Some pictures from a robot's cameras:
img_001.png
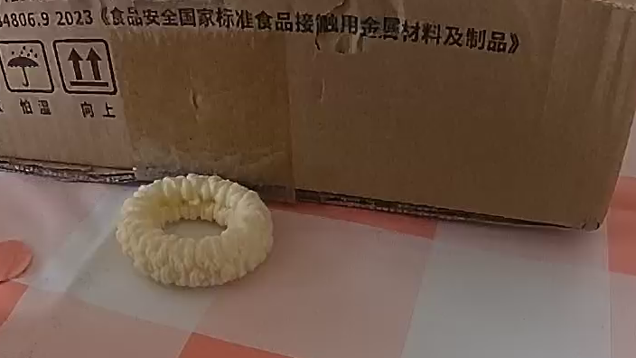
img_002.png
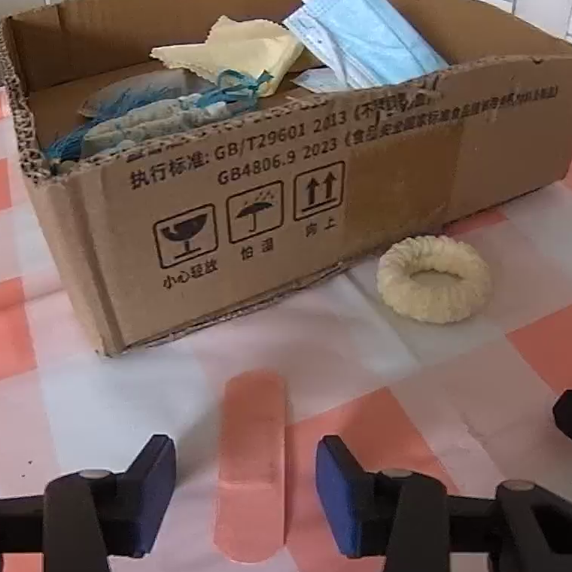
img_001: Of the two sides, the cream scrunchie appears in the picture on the left.
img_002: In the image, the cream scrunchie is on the right.
